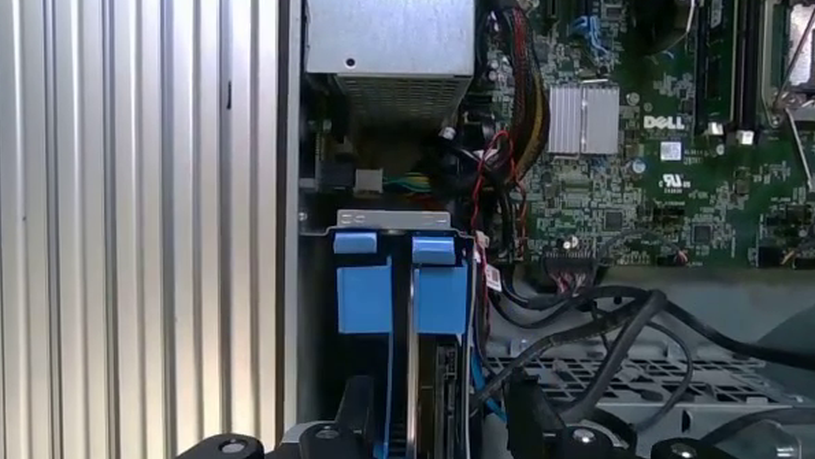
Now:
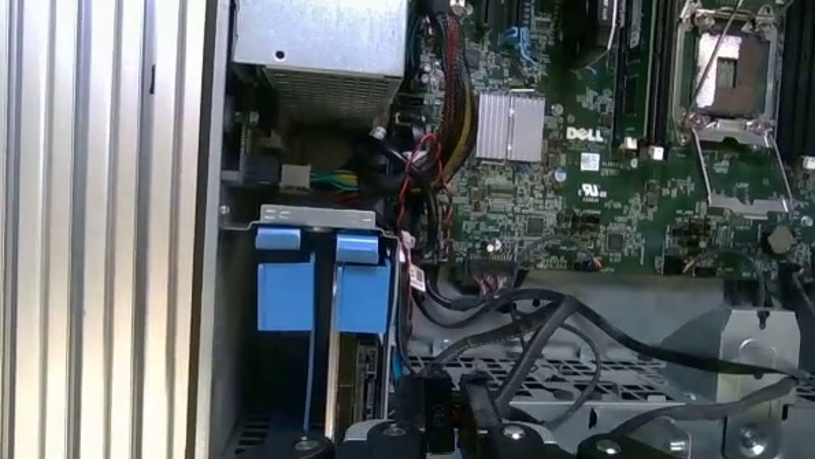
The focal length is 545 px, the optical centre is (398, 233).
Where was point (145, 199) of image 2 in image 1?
[227, 209]
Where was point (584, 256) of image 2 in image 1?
[668, 250]
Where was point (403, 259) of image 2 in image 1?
[478, 259]
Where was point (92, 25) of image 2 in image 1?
[173, 48]
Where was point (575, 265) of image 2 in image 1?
[659, 259]
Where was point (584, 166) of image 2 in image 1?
[664, 156]
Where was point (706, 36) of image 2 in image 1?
[798, 7]
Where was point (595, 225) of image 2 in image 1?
[679, 217]
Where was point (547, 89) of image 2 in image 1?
[621, 78]
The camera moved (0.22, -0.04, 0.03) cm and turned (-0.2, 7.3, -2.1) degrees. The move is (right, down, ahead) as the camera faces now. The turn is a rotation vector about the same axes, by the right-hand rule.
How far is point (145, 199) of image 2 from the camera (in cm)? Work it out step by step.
Match in image 1: (227, 209)
Lens distortion: small
With the camera's turn undone = (227, 209) rotated by (0.2, -7.3, 2.1) degrees = (148, 198)
Shift in x = 148 - 145 = 3 px, too small to triangulate
Depth by eye ~ 34.9 cm
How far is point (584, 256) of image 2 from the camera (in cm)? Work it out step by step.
Match in image 1: (668, 250)
Lens distortion: small
With the camera's turn undone = (668, 250) rotated by (0.2, -7.3, 2.1) degrees = (586, 255)
Shift in x = 586 - 584 = 2 px, too small to triangulate
Depth by eye ~ 36.9 cm
